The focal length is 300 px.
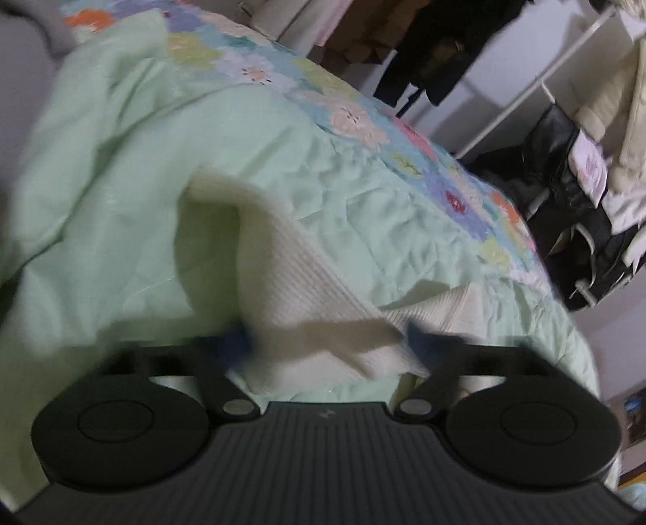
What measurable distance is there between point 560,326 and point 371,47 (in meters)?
0.778

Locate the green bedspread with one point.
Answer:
(120, 161)

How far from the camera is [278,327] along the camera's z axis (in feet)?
0.422

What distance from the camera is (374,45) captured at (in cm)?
65.4

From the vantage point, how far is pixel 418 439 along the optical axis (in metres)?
0.053

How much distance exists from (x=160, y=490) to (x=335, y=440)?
37 mm

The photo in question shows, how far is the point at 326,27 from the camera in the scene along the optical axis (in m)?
0.608

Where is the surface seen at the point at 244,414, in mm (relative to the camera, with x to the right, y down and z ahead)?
(-19, 36, 62)

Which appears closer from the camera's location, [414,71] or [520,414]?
[520,414]

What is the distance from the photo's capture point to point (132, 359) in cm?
7.5

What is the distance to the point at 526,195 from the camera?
1.008 m

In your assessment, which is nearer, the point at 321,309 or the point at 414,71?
the point at 321,309

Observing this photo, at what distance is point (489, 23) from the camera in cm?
54.0

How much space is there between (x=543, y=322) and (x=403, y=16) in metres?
0.758

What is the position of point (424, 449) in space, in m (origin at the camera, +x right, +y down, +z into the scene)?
(0.020, 0.039, 0.050)

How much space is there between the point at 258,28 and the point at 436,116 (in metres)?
0.780

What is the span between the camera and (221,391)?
0.071m

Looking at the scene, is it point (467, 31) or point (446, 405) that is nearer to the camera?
point (446, 405)
